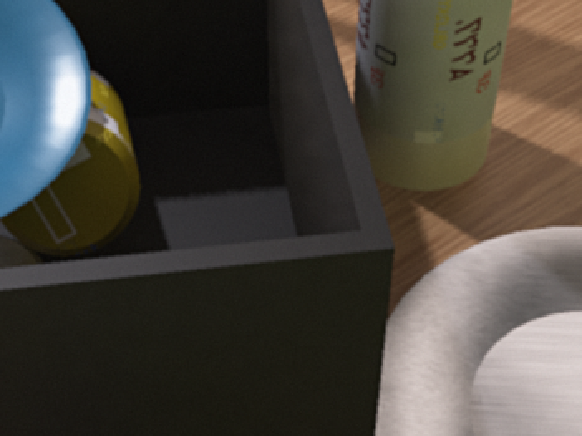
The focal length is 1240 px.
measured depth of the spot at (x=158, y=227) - 74.4 cm
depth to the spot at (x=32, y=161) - 60.2 cm
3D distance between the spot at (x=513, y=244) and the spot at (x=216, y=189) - 18.4 cm
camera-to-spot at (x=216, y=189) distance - 76.8 cm
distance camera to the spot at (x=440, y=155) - 75.3 cm
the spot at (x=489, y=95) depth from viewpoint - 74.1 cm
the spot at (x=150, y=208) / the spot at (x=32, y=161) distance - 16.1 cm
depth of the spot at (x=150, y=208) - 75.6 cm
